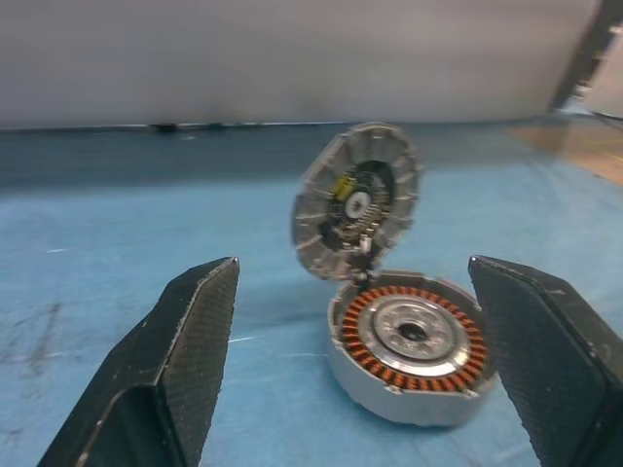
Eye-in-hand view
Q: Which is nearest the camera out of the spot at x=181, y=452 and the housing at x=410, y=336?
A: The spot at x=181, y=452.
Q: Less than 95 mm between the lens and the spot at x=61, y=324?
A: Nope.
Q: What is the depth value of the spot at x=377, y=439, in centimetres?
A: About 18.0 cm.
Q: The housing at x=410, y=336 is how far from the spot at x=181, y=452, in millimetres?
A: About 162 mm.
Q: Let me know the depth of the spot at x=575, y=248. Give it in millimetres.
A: About 356 mm.
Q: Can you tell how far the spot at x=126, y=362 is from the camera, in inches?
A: About 2.5 in.
